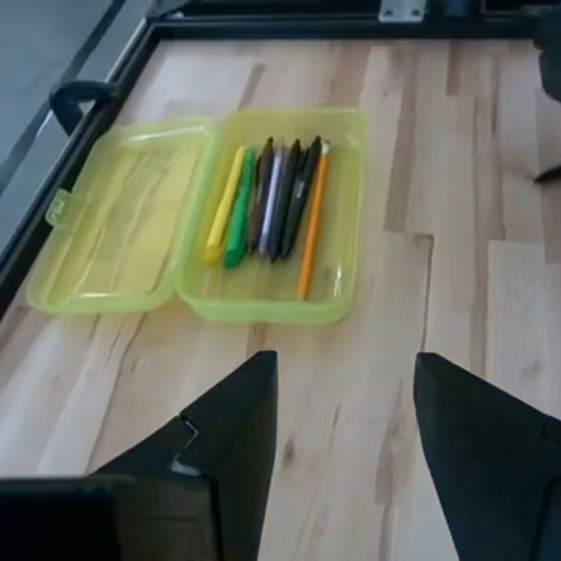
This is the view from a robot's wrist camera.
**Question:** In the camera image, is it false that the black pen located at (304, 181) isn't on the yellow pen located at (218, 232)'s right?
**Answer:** Yes

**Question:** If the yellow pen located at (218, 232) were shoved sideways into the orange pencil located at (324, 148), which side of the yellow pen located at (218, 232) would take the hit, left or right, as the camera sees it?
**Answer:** Right

